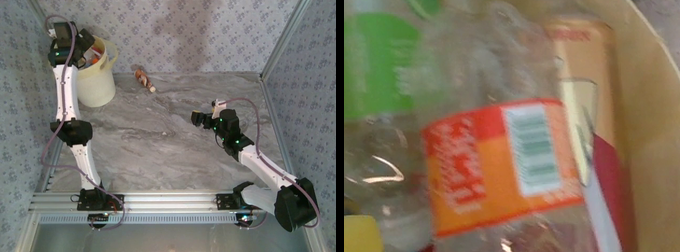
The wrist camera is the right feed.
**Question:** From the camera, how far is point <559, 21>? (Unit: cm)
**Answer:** Maybe 20.6 cm.

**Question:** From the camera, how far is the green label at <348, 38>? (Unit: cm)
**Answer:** Maybe 17.9 cm.

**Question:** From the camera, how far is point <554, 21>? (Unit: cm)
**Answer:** Maybe 20.7 cm.

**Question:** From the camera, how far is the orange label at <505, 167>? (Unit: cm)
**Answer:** Maybe 15.4 cm.

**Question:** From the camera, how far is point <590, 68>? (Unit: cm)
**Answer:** Maybe 20.6 cm.

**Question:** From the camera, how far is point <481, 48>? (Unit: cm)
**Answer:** Maybe 17.1 cm.

